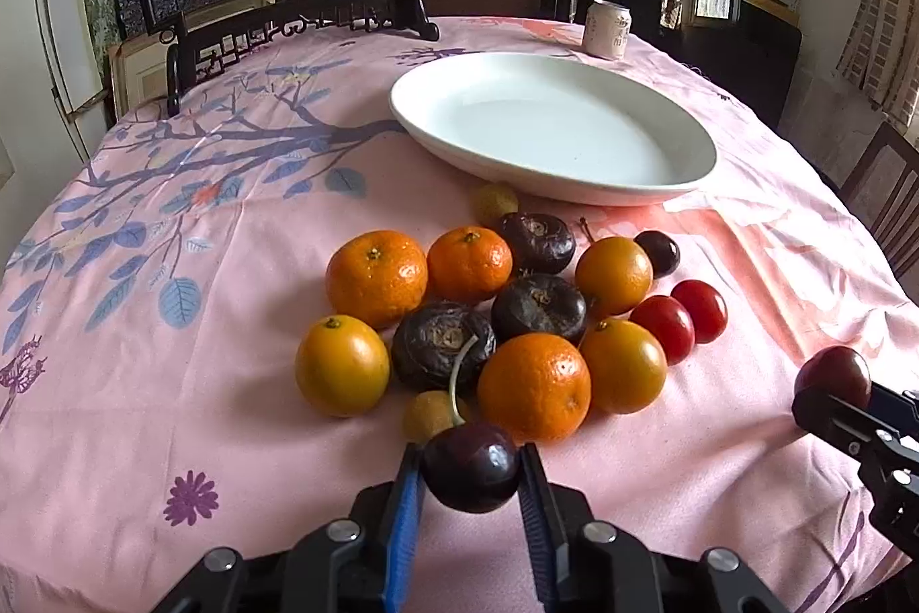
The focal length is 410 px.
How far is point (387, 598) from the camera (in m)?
0.062
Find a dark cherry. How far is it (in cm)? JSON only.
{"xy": [469, 476], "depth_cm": 10.7}
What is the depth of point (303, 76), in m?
0.367
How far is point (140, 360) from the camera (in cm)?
16.2
